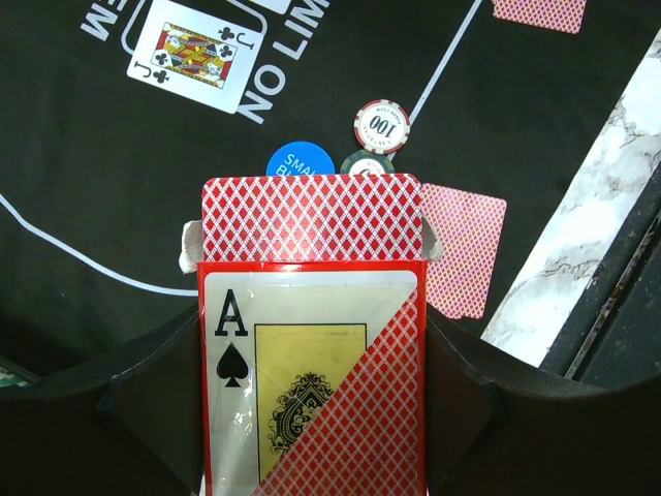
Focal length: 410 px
**Work out how far the card box at x=310, y=341 is from the camera's viewpoint.
A. 9 inches
B. 4 inches**
B. 4 inches

**Estimate, in the real 3D scene, the distance from point x=269, y=248 to the card box at x=310, y=341.
A. 1 inch
B. 2 inches**
A. 1 inch

**is point x=592, y=155 further away than 6.2 inches from cam
A. No
B. Yes**
B. Yes

**Point x=554, y=166 — depth?
A. 19 inches
B. 11 inches
C. 31 inches
D. 50 inches**
B. 11 inches

**Looking at this photo, what's the depth of point x=269, y=248?
A. 4 inches
B. 10 inches
C. 15 inches
D. 7 inches**
A. 4 inches

